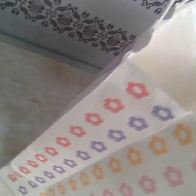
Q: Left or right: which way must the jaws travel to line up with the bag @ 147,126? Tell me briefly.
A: To reach the bag @ 147,126, the hand has to go right.
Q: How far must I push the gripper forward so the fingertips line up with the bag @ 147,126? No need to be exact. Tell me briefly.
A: Depth-wise, along the approach, the bag @ 147,126 lies in front of the fingers by 0.07m.
